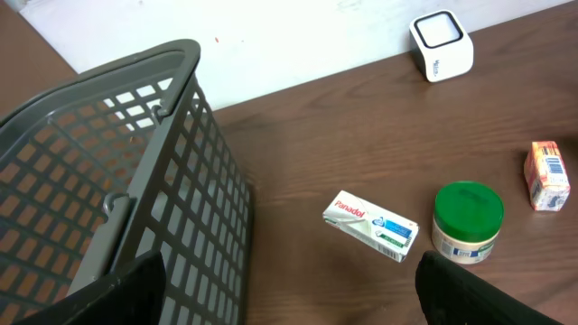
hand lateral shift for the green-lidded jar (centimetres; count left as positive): -18.7
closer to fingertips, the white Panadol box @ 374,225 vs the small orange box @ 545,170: white Panadol box
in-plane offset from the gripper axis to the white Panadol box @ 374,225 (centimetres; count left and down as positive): [-11.0, 17.3]
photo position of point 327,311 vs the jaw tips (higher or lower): lower
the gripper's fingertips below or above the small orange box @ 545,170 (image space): below
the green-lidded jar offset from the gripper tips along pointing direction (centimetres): 18.2
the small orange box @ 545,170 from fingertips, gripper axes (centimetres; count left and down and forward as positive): [-30.2, 8.8, 23.6]
